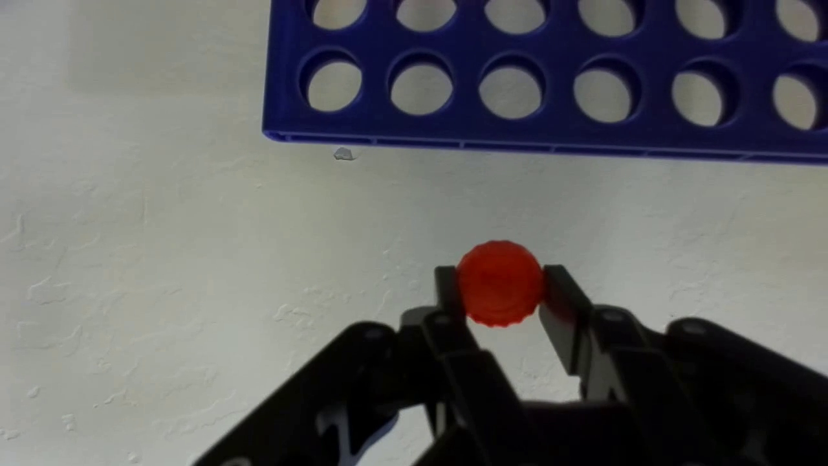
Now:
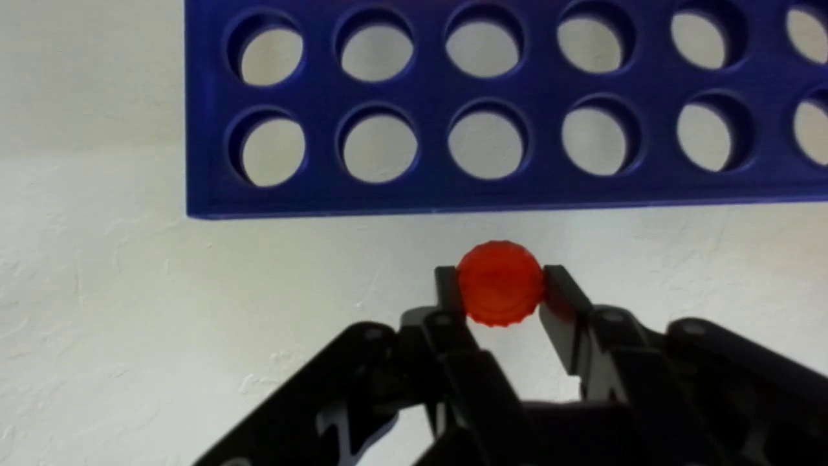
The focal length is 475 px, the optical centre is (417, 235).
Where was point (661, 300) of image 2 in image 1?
[668, 278]
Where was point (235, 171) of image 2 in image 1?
[303, 99]
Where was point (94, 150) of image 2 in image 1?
[168, 94]
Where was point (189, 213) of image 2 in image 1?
[263, 129]
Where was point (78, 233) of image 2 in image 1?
[149, 166]
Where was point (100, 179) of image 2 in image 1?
[171, 120]
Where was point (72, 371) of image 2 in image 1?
[134, 285]
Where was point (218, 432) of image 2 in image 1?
[253, 351]
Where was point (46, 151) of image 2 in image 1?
[127, 92]
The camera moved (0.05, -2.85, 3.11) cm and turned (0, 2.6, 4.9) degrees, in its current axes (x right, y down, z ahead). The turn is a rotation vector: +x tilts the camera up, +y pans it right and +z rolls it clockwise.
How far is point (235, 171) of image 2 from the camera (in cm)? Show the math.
Same point in image 1: (303, 99)
Lens distortion: small
With the camera's turn undone = (303, 99) rotated by (0, -2.6, -4.9) degrees = (269, 109)
Disparity in y = 109 - 171 = -62 px
Pixels from centre = 109 - 235 = -126 px
Depth = (focal length * move down - pixels from centre * move ahead) / disparity = (475 * (-2.85) - (-126) * 3.11) / (-62) = (-1353.75 - (-391.86)) / (-62) = -961.89 / (-62) = 15.5 cm
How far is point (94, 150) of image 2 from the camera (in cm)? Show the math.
Same point in image 1: (168, 94)
Lens distortion: small
With the camera's turn undone = (168, 94) rotated by (0, -2.6, -4.9) degrees = (128, 114)
Disparity in y = 114 - 150 = -36 px
Pixels from centre = 114 - 235 = -121 px
Depth = (focal length * move down - pixels from centre * move ahead) / disparity = (475 * (-2.85) - (-121) * 3.11) / (-36) = (-1353.75 - (-376.31)) / (-36) = -977.44 / (-36) = 27.2 cm
